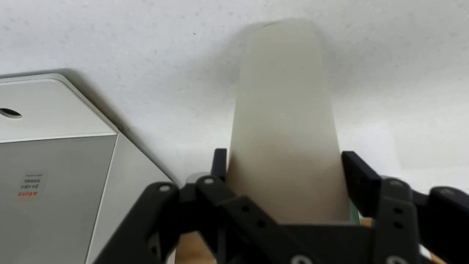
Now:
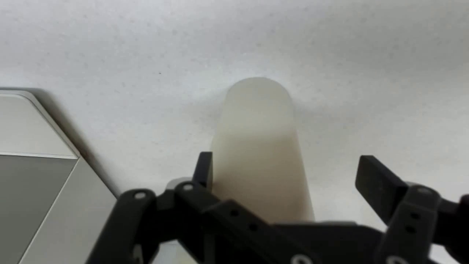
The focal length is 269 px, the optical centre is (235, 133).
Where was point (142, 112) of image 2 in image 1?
[177, 78]
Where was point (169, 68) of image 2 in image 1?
[205, 26]
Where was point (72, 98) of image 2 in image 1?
[102, 74]
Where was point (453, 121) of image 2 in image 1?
out of view
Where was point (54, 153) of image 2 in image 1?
[93, 132]
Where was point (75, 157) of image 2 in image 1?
[114, 132]
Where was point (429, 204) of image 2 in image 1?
on the gripper
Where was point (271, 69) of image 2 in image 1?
[319, 11]
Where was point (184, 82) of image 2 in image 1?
[220, 40]
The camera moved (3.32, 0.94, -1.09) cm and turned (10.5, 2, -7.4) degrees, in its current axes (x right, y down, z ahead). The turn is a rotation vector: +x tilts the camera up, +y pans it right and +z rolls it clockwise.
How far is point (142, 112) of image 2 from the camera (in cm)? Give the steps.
Same point in image 1: (177, 78)
Lens distortion: small
Corrected for the turn = (177, 78) rotated by (-10.5, -2, 7.4) degrees = (173, 120)
Parallax in x = 173 − 142 = 31 px
Pixels from centre = 173 − 235 = -62 px
Depth = (focal length × move right − pixels from centre × move ahead) ÷ parallax = (269 × 3.32 − (-62) × (-1.09)) ÷ 31 = (893.08 − 67.58) ÷ 31 = 825.5 ÷ 31 = 26.6 cm
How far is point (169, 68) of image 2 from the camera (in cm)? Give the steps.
Same point in image 1: (205, 26)
Lens distortion: small
Corrected for the turn = (205, 26) rotated by (-10.5, -2, 7.4) degrees = (208, 76)
Parallax in x = 208 − 169 = 39 px
Pixels from centre = 208 − 235 = -27 px
Depth = (focal length × move right − pixels from centre × move ahead) ÷ parallax = (269 × 3.32 − (-27) × (-1.09)) ÷ 39 = (893.08 − 29.43) ÷ 39 = 863.65 ÷ 39 = 22.1 cm
